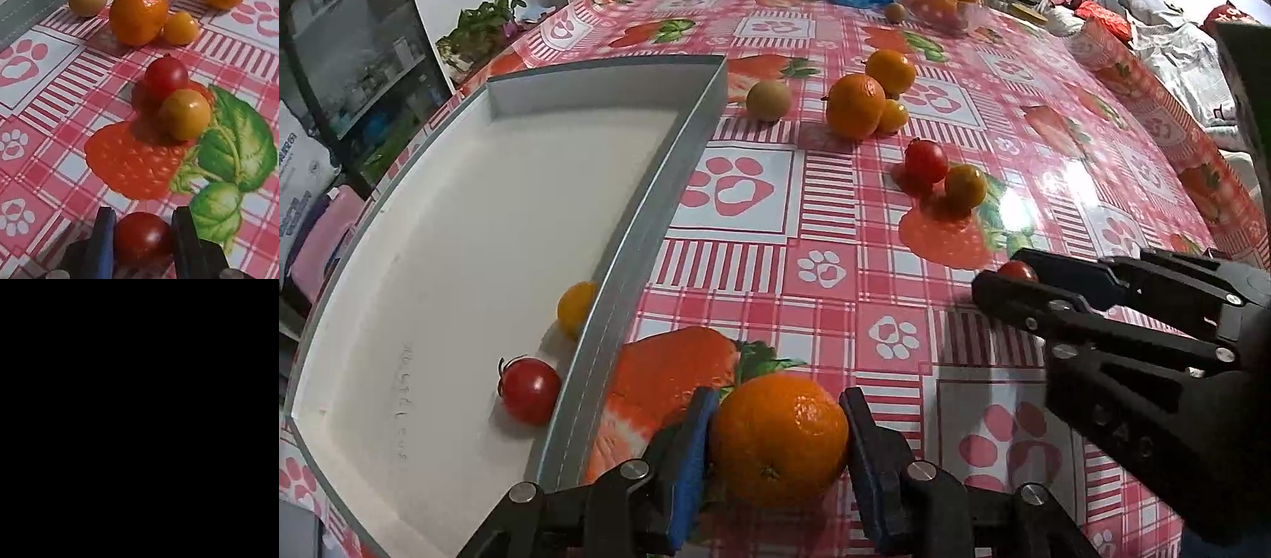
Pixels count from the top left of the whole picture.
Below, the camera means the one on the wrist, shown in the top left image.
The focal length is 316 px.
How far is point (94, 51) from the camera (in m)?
0.193
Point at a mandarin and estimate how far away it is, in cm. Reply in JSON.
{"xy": [138, 14], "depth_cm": 16.7}
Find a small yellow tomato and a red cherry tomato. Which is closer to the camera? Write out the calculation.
Small yellow tomato: at (181, 28), depth ≈ 17.9 cm
Red cherry tomato: at (143, 236), depth ≈ 11.1 cm
Comparison: 11.1 < 17.9
Closer: red cherry tomato
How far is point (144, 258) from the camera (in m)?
0.110
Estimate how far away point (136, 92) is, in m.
0.170
